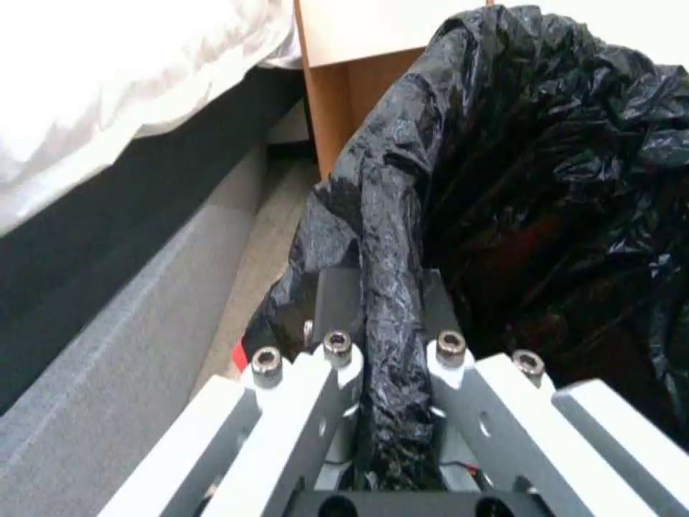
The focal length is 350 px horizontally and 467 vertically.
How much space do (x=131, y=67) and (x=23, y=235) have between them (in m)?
0.164

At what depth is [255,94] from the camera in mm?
696

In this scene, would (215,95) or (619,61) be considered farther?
(215,95)

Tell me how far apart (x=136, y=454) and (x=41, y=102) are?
1.008 ft

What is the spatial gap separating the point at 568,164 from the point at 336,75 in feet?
2.674

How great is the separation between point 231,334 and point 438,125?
581 mm

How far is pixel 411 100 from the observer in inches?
5.27

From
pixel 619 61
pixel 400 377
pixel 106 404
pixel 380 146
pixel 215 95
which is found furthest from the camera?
pixel 215 95

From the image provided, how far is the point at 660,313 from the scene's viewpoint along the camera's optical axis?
18.9cm

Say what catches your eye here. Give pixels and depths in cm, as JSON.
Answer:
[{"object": "crinkly black bag", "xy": [546, 179], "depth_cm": 18.3}]

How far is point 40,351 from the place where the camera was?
1.129 ft

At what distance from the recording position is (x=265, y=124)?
0.772 m

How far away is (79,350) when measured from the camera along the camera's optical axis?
1.226 ft

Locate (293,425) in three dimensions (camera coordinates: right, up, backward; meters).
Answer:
(-0.011, -0.026, -0.073)

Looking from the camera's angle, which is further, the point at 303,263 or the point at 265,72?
the point at 265,72

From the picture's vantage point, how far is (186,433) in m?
0.074

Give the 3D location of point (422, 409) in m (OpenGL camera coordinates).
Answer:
(0.020, -0.029, -0.090)

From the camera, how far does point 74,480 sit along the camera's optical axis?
34.6cm
